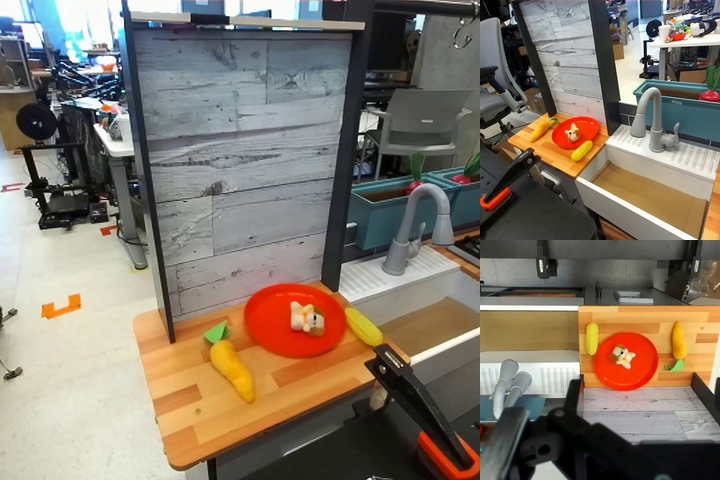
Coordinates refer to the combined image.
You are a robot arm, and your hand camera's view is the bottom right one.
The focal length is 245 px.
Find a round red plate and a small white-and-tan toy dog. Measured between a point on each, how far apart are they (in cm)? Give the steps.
Round red plate: pixel (639, 371), depth ≈ 68.0 cm
Small white-and-tan toy dog: pixel (623, 356), depth ≈ 62.3 cm
Gap in the image plane ≈ 6.4 cm
Depth gap = 68.0 - 62.3 = 5.7 cm
Distance = √(gap in the image plane² + depth gap²) = √(6.4² + 5.7²) = 8.6 cm
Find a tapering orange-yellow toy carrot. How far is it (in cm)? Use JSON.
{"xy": [679, 341], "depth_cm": 63.8}
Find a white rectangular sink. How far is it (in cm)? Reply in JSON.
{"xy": [518, 307], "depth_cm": 66.0}
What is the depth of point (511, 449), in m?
0.089
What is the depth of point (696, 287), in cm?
111.9
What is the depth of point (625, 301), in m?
0.724
